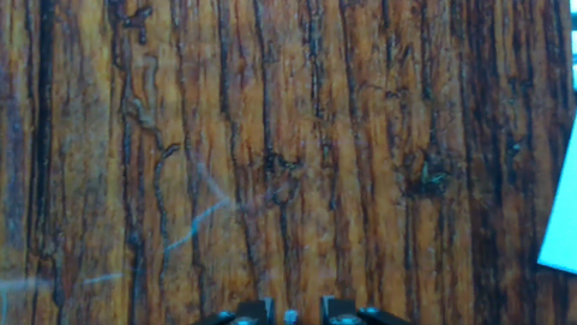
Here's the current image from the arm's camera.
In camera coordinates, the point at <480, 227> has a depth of 0.278 metres.
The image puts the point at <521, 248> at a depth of 0.278 metres.
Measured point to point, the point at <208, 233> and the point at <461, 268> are 0.132 metres apart.
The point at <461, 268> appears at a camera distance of 0.279 metres.
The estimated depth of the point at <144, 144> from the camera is 0.283 metres.
